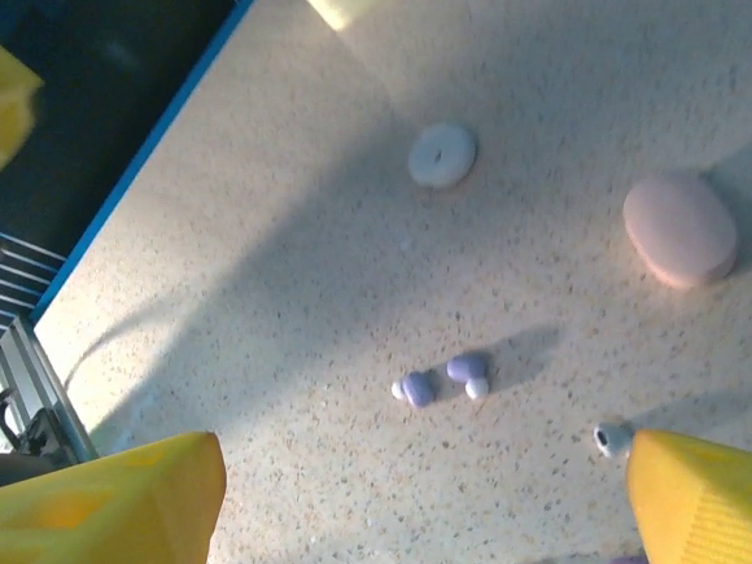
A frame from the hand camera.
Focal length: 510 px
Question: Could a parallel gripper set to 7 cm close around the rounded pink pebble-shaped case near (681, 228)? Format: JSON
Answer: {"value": true}

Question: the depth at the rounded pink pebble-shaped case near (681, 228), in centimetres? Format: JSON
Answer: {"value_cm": 23.4}

